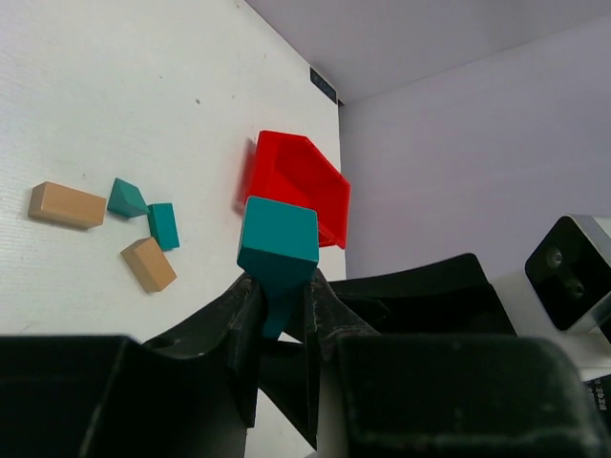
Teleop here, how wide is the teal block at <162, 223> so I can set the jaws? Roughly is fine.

25 mm

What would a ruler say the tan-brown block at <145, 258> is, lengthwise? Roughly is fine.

52 mm

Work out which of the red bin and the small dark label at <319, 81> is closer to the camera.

the red bin

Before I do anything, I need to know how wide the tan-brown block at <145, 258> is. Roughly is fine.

33 mm

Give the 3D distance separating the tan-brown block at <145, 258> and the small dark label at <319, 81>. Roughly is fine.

555 mm

